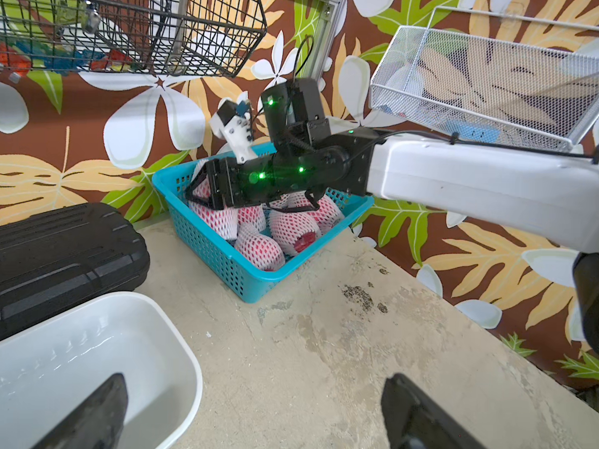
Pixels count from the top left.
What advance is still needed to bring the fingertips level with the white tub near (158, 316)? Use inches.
about 7.0 in
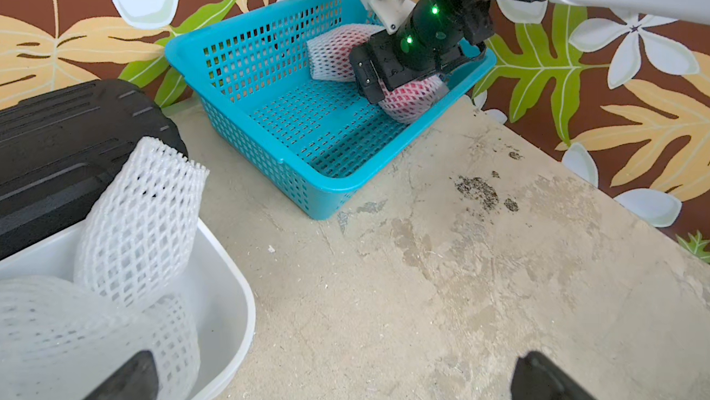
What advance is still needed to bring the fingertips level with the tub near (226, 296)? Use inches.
about 6.2 in
